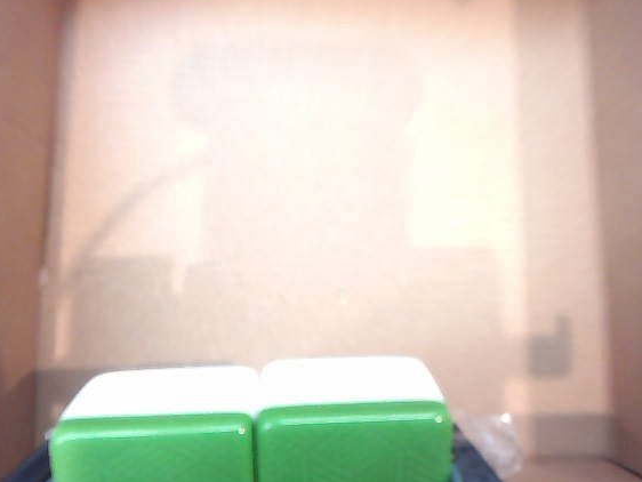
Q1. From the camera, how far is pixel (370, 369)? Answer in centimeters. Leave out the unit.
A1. 10.0

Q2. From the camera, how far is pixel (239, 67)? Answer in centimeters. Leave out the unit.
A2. 18.4

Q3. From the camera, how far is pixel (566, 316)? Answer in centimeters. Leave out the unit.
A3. 19.0

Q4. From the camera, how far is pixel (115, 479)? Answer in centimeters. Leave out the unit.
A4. 8.0

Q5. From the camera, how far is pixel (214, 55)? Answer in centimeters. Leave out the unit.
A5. 18.3

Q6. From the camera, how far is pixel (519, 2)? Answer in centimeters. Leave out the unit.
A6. 20.1

